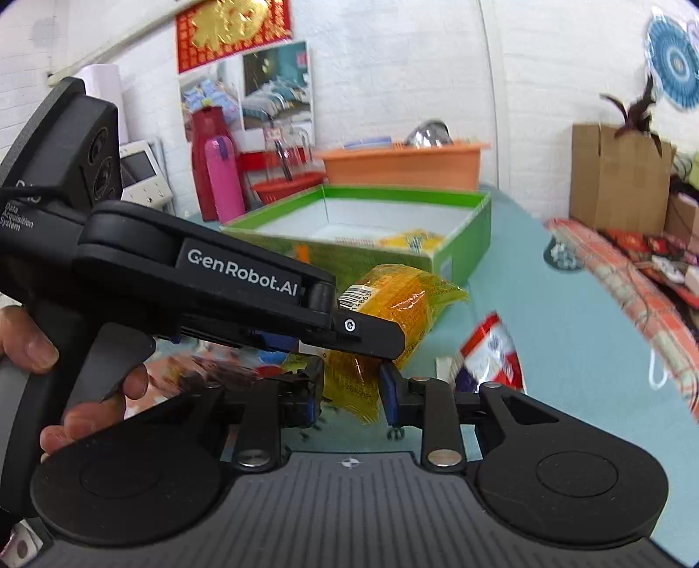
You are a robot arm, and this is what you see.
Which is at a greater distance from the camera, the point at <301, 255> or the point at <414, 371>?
point at <301, 255>
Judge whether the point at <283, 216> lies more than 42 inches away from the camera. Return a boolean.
False
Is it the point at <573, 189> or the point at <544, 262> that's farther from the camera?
point at <573, 189>
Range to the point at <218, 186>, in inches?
24.7
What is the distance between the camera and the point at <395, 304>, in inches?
6.0
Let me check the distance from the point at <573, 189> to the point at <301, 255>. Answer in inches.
29.5
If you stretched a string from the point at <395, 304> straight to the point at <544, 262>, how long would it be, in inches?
10.7
